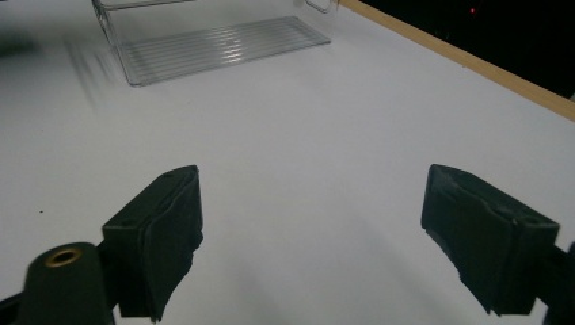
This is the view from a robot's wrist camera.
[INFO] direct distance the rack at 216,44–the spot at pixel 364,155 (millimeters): 231
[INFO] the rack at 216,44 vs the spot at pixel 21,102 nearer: spot at pixel 21,102
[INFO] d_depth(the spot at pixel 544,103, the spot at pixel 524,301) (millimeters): 296
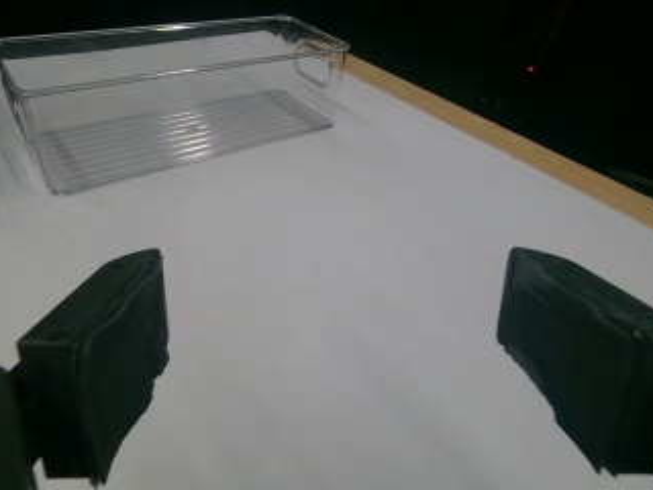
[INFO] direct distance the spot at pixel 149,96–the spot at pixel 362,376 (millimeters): 241
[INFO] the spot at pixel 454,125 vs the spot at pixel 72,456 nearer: spot at pixel 72,456
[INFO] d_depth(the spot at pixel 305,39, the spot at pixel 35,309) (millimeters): 189
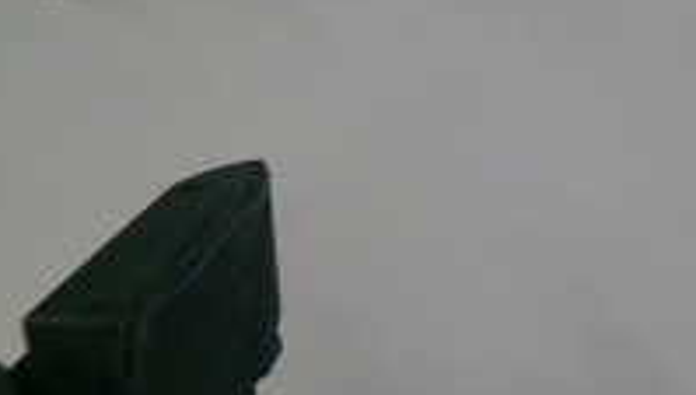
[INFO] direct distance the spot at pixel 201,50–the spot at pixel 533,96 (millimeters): 122
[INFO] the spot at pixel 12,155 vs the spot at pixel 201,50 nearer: spot at pixel 12,155
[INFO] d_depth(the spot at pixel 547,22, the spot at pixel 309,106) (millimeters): 41
